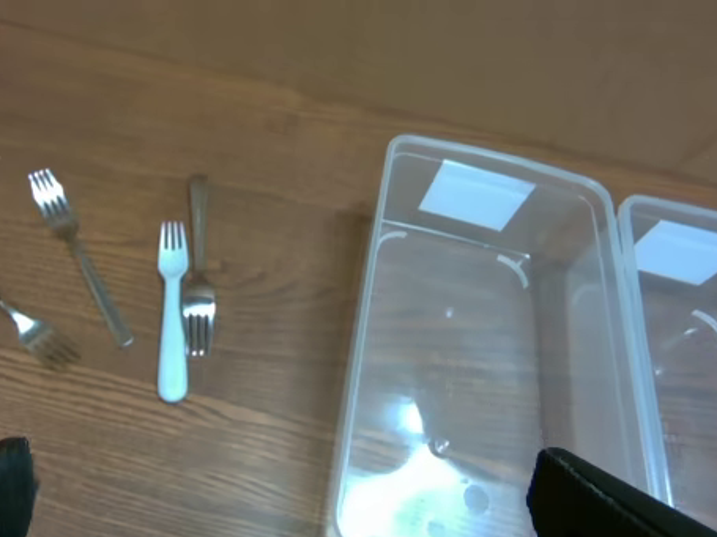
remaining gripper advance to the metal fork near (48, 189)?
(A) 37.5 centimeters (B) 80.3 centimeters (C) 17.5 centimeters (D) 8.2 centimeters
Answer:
A
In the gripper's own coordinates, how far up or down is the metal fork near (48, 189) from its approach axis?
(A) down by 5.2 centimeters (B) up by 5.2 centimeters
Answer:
A
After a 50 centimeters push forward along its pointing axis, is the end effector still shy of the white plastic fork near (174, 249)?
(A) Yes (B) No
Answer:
B
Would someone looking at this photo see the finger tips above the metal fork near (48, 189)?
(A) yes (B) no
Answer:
B
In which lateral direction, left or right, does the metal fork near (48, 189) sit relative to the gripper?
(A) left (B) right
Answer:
A
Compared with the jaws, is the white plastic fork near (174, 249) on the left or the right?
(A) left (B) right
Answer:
A
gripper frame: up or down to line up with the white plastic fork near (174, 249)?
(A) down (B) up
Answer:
A
